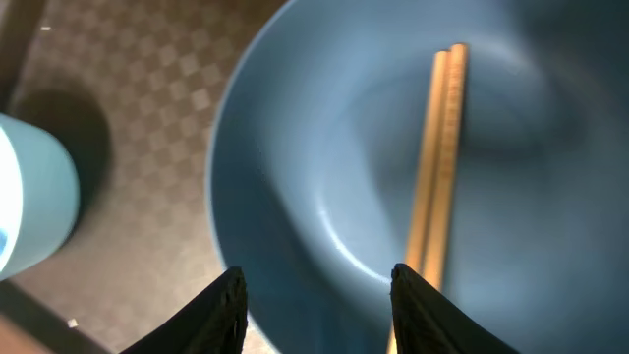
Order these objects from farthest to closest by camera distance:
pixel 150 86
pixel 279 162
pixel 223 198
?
1. pixel 150 86
2. pixel 279 162
3. pixel 223 198

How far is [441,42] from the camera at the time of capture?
0.538ft

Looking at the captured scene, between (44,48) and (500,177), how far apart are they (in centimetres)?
31.2

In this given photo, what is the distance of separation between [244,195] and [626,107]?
17.5 cm

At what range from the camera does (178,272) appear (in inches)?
7.97

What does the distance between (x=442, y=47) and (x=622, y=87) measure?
0.08 metres

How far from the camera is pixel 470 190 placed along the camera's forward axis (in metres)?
0.17

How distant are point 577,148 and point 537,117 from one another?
0.02 metres

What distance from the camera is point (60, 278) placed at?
0.22 metres

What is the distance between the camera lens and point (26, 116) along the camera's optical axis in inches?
9.11

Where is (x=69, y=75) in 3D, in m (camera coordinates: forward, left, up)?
(0.224, 0.172, 0.071)

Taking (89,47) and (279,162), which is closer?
(279,162)

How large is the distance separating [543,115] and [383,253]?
10.6 cm

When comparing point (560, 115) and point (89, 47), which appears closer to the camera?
point (560, 115)

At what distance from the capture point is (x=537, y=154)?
0.518 ft

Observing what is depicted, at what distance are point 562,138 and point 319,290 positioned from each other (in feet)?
0.47

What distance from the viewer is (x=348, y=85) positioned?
17.6 centimetres

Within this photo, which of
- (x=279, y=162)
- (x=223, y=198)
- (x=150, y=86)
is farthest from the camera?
(x=150, y=86)

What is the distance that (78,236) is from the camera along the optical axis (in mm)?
220

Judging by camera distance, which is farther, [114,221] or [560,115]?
[114,221]

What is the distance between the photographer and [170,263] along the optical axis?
0.20 meters

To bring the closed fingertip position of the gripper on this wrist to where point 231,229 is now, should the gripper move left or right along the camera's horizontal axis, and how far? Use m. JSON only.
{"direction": "left", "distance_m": 0.038}

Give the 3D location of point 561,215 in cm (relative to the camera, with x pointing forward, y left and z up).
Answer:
(15.3, -12.2, -2.0)

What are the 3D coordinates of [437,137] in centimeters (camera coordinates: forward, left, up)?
(15.0, -6.0, 1.8)

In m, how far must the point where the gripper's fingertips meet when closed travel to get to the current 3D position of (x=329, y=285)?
0.08

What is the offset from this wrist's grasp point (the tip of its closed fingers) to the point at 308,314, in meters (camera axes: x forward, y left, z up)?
(0.063, 0.002, -0.034)

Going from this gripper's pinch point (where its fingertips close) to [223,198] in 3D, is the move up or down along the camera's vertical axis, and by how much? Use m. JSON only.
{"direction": "up", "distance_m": 0.024}
